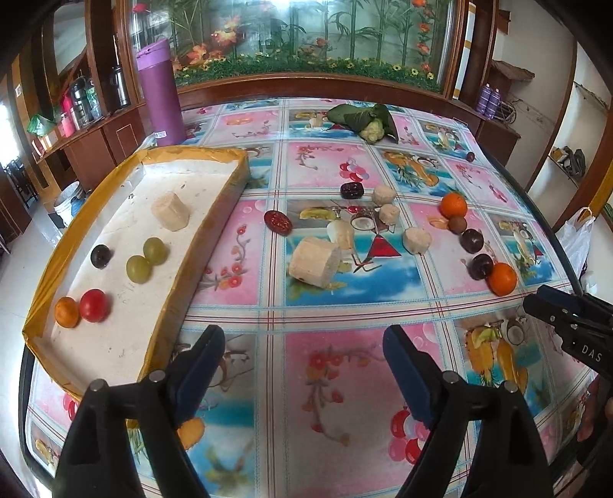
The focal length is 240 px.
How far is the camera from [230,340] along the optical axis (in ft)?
0.53

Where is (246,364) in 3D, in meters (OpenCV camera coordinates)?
(-0.039, 0.071, 0.152)

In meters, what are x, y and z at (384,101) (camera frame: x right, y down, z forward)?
(0.443, -0.876, 0.993)

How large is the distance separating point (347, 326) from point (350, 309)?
0.048 feet

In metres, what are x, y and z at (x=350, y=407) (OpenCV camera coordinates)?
(0.032, 0.097, 0.135)

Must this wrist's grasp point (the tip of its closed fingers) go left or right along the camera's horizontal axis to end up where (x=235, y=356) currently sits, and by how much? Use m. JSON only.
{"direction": "left", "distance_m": 0.049}

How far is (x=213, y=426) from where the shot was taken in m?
0.12

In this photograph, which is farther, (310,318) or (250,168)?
(250,168)

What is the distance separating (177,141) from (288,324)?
400 millimetres

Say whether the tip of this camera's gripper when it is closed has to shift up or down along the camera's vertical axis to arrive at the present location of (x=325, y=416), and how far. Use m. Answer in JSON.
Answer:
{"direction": "down", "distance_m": 0.066}

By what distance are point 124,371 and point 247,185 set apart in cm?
23.8

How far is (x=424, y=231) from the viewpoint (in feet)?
0.70

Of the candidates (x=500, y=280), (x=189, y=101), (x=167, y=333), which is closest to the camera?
(x=167, y=333)

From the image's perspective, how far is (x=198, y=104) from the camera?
0.95m

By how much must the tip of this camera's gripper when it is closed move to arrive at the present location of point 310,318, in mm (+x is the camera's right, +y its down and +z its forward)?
(6, 6, 45)

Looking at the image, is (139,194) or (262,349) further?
(139,194)

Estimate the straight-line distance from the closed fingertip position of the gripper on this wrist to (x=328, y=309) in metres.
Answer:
0.05

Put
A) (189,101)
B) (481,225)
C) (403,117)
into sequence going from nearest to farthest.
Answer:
(481,225)
(403,117)
(189,101)

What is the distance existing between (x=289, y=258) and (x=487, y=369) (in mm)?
209

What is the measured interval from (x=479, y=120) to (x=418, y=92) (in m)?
0.41

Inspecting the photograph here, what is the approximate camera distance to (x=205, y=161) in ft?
0.86

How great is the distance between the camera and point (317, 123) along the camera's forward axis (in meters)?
0.40

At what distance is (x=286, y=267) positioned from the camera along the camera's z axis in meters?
0.20

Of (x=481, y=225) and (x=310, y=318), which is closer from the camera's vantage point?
(x=310, y=318)

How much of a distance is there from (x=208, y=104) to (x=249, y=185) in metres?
1.11

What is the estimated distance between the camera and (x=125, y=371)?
0.449 ft

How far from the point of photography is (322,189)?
0.27m
